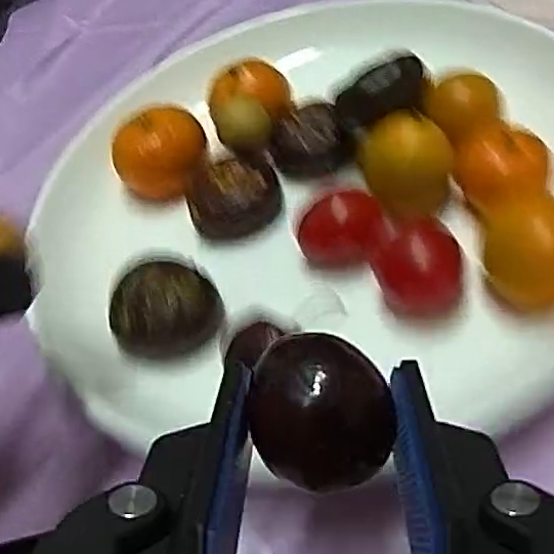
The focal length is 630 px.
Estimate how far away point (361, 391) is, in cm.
10.9
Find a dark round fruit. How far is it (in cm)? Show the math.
Location: (320, 406)
Opposite edges: (321, 334), (321, 491)
Span in pixels = 491 − 334 = 157 px
Real span ≈ 2.9 cm
Distance from the camera = focal length × real span ÷ span in pixels = 630 × 2.9 ÷ 157 = 11.6 cm
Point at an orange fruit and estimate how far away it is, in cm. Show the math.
Location: (536, 244)
Opposite edges: (535, 193), (535, 310)
Span in pixels = 310 − 193 = 117 px
Real span ≈ 3.8 cm
Distance from the camera = focal length × real span ÷ span in pixels = 630 × 3.8 ÷ 117 = 20.5 cm
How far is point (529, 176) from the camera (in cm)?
22.0
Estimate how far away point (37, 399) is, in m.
0.227
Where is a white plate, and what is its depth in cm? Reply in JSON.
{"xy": [489, 365], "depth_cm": 19.3}
